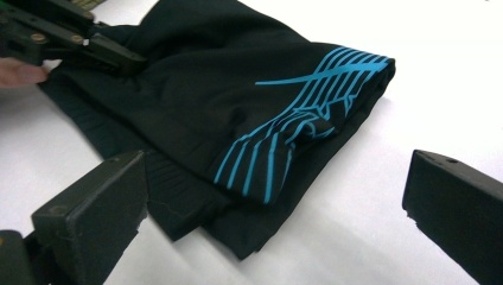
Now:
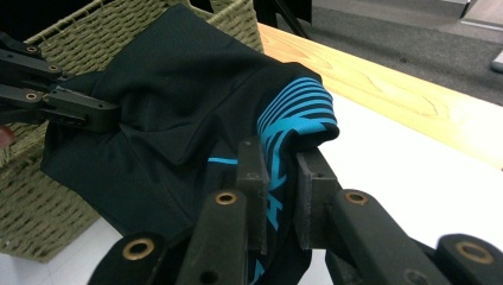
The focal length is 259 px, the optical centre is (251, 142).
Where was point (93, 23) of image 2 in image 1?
out of view
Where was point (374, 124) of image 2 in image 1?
out of view
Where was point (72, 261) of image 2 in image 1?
out of view
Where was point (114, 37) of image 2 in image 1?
out of view
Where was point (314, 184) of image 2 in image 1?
on the gripper
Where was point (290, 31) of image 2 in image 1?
out of view
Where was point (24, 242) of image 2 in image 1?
out of view
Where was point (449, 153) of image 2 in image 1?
out of view
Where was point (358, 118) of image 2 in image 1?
out of view
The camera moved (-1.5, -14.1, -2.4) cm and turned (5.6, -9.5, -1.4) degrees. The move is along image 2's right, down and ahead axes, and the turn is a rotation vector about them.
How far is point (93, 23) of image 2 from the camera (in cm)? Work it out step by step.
Same point in image 1: out of view, so can't triangulate
Depth by eye ~ 42.6 cm
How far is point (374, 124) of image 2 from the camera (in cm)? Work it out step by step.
Same point in image 1: out of view, so can't triangulate
Depth by eye ~ 29.8 cm
